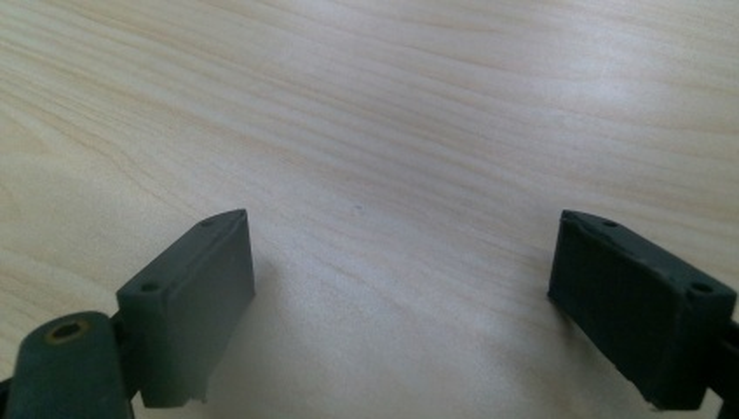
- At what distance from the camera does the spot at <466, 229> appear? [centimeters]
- It's about 11.0 cm away.
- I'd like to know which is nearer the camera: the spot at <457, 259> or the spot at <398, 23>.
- Looks like the spot at <457, 259>.
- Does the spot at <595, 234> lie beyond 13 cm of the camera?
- Nope.
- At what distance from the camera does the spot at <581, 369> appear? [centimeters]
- It's 9.2 cm away.
